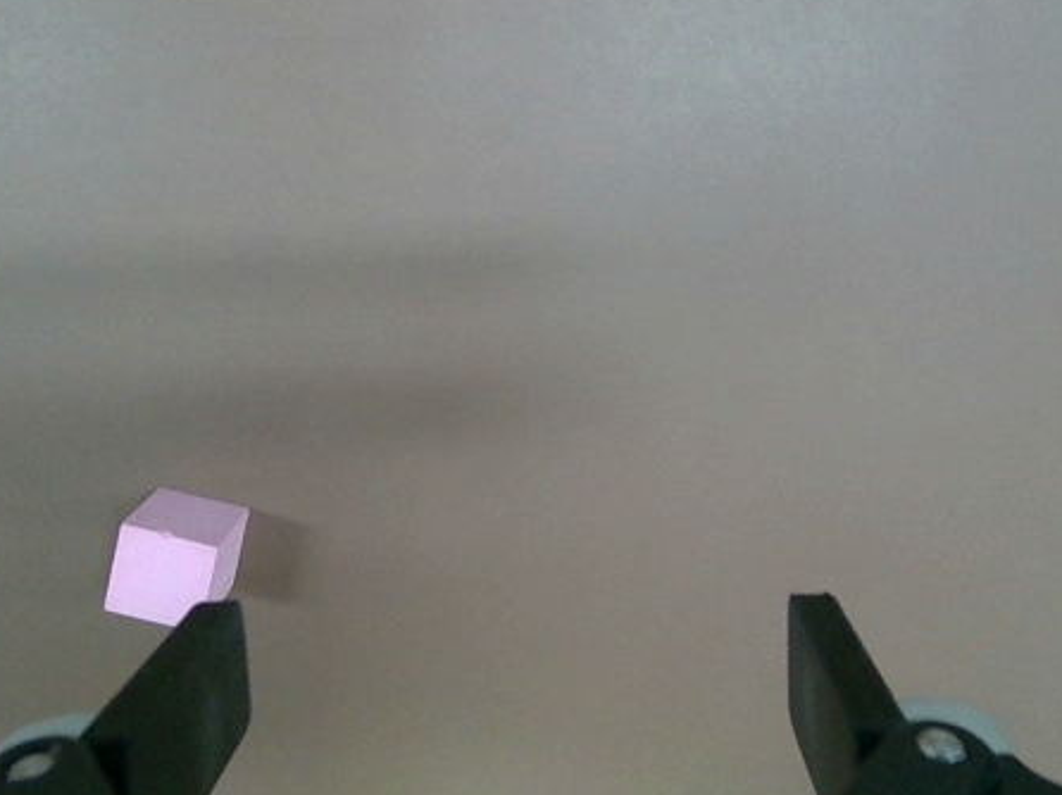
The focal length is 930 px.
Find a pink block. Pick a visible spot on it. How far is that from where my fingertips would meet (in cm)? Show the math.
Where the fingertips would meet: pixel (521, 608), depth ≈ 16.4 cm
Pink block: pixel (182, 541), depth ≈ 56.4 cm
Ahead = object depth - fingertip depth = 56.4 - 16.4 = 40.0 cm
Right of the fingertips ≈ -23.6 cm
Down from the fingertips ≈ 10.6 cm
Distance = √(ahead² + right² + down²) = √(40.0² + (-23.6)² + 10.6²) = 47.6 cm
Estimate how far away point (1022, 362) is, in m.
0.61
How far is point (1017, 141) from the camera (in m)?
0.58
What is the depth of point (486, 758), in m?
0.66
